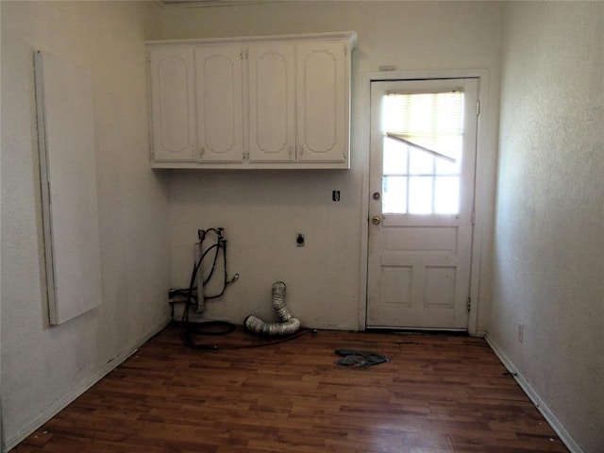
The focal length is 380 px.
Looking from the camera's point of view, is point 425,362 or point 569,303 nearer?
point 569,303

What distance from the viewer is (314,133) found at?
9.95 feet

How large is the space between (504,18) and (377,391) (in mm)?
2954

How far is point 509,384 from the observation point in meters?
2.51

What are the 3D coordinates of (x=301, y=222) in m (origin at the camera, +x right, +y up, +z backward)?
(0.00, 0.04, -3.43)

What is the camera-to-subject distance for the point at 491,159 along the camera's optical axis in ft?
10.3

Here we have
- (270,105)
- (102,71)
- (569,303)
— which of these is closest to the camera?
(569,303)

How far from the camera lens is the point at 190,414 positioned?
2197mm

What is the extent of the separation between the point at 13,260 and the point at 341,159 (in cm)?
219

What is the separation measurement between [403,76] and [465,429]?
8.44 feet

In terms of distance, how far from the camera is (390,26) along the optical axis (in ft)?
10.4

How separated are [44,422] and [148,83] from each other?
2.46 metres

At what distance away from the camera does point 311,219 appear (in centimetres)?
341

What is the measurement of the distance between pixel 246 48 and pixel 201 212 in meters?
1.46

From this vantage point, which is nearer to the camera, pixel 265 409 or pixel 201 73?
pixel 265 409

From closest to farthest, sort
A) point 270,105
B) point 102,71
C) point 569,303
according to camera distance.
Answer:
point 569,303 < point 102,71 < point 270,105

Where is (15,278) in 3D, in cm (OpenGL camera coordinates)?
(-143, -26, -191)

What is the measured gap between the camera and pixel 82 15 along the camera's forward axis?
2.37 m

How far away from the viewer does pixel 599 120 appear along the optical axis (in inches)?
68.6

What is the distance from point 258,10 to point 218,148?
4.11 ft

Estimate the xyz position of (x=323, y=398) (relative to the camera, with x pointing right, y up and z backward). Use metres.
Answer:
(0.13, -1.05, -2.35)

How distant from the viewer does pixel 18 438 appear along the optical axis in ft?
6.38

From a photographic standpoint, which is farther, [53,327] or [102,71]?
[102,71]
